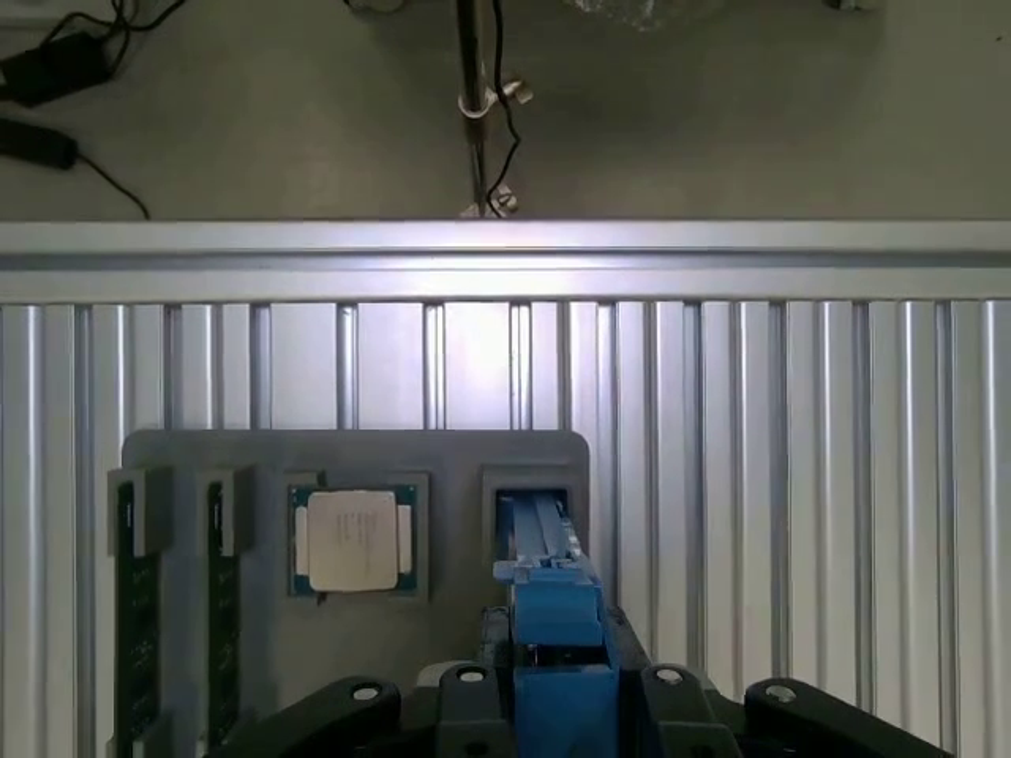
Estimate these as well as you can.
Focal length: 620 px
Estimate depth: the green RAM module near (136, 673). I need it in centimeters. 25.6 centimetres
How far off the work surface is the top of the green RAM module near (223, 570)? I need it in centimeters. 3.1 centimetres
